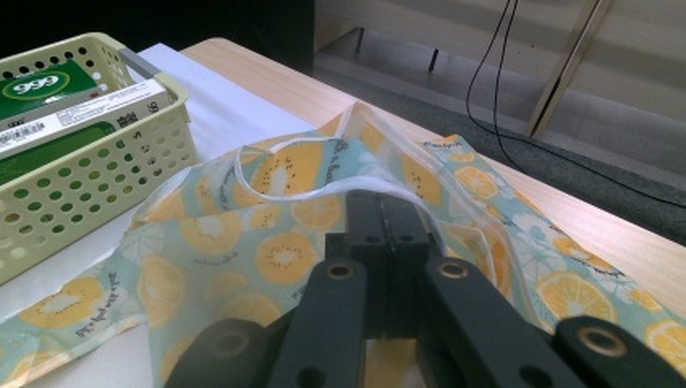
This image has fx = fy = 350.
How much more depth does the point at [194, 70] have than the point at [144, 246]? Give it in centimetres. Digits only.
27.8
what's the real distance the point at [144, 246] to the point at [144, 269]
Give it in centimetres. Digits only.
1.6
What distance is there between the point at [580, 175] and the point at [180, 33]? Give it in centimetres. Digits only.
146.4
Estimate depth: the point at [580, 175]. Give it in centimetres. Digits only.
128.6
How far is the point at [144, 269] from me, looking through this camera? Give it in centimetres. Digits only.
23.1
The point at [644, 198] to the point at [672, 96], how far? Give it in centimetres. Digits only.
34.7
